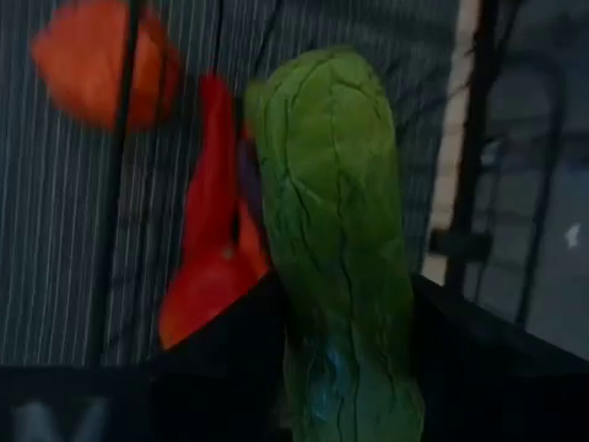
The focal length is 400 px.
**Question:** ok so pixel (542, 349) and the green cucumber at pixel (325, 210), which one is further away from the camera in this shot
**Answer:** the green cucumber at pixel (325, 210)

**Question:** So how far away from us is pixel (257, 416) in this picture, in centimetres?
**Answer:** 7.3 centimetres

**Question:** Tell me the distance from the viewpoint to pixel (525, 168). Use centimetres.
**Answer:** 35.9 centimetres

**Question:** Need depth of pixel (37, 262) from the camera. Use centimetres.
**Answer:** 27.9 centimetres

